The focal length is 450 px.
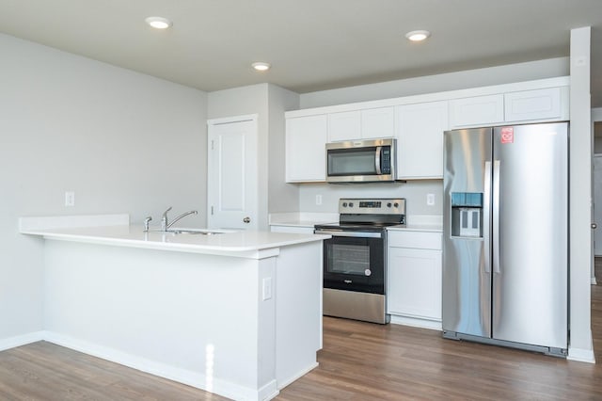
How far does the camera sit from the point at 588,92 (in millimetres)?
3225

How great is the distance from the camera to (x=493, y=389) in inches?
106

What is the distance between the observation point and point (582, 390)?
2.66 m

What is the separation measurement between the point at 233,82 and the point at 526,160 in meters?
2.91

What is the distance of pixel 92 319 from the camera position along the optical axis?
10.8 ft

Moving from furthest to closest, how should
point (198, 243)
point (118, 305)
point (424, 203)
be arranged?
point (424, 203), point (118, 305), point (198, 243)

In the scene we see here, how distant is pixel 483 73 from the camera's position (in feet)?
13.8

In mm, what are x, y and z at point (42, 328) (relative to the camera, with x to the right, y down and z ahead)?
(-2098, 1035, 3641)

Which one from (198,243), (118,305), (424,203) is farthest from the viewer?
(424,203)

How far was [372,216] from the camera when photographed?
15.1 feet

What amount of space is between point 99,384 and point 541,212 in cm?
320

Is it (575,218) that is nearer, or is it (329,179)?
(575,218)

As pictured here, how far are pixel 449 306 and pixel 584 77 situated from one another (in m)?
1.98

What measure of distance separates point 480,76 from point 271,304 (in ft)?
10.0

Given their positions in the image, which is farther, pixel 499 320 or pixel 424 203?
pixel 424 203

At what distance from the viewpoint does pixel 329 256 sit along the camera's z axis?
432cm

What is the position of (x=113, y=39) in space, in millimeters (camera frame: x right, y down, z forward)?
(-1441, -1239, 3441)

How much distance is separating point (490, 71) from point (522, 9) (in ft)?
4.32

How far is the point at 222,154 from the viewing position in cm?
504

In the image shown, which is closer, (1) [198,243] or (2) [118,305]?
(1) [198,243]

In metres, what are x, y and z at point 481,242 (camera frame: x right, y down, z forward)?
(1.39, 0.32, 3.45)

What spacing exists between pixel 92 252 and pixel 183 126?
1.97 m

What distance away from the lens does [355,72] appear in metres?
4.36
